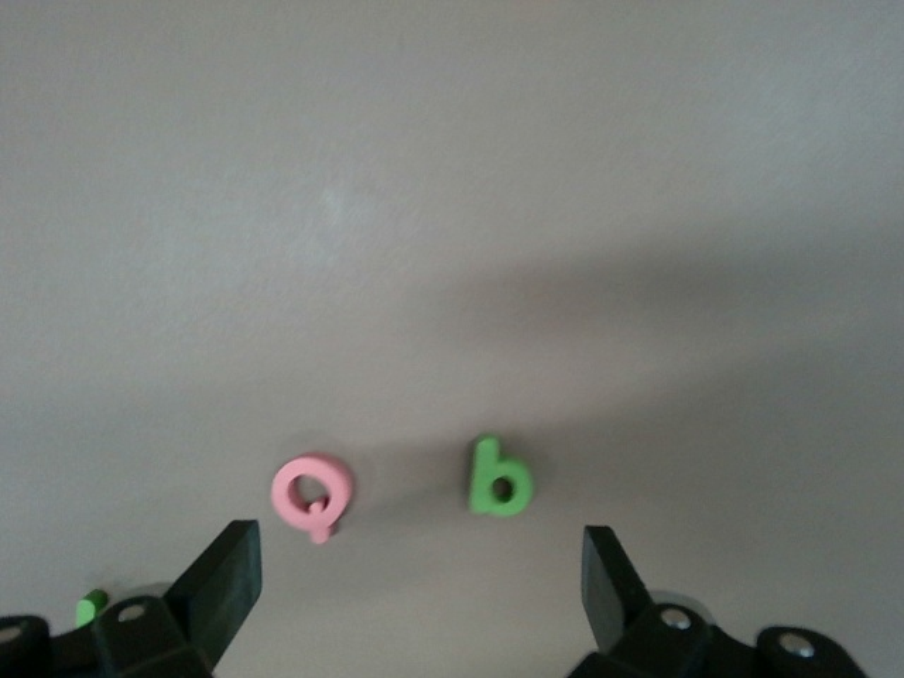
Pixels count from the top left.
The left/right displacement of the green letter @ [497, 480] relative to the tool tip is 28 mm right.
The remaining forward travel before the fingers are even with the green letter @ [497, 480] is 68 mm.
